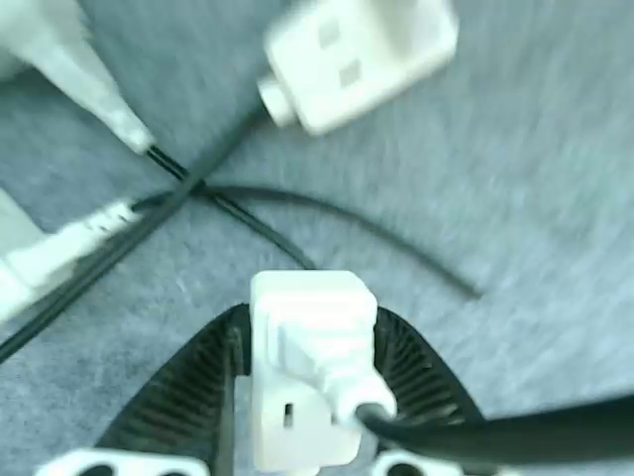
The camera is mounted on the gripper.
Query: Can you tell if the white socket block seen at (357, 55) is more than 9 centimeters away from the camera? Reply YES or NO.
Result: YES.
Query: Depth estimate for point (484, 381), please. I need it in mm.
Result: 169 millimeters.
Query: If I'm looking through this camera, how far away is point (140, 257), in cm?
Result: 15.9 centimeters.
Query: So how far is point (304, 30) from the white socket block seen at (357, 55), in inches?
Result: 0.6 inches.
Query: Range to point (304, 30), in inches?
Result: 4.5 inches.
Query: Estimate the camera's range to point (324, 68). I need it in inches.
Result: 4.6 inches.
